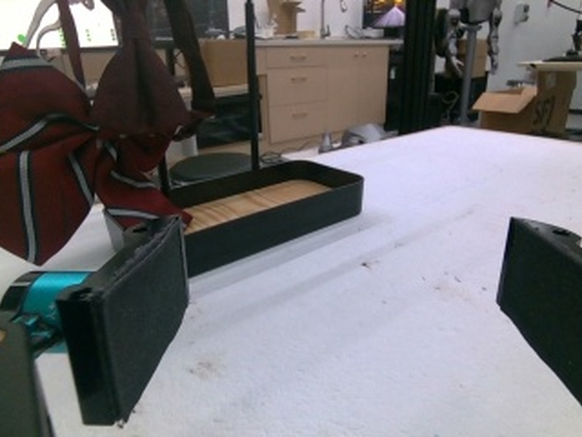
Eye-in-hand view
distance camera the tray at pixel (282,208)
Roughly 283 millimetres.
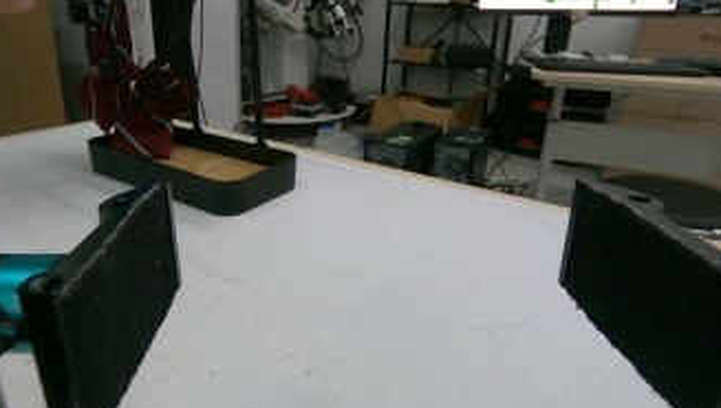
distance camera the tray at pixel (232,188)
Roughly 367 millimetres.
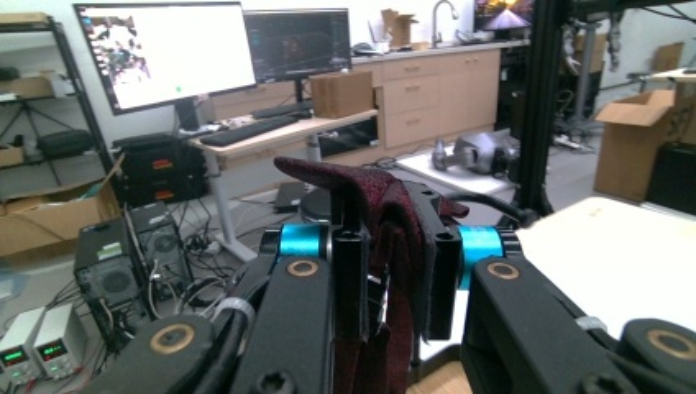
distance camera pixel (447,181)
Roughly 2361 millimetres.
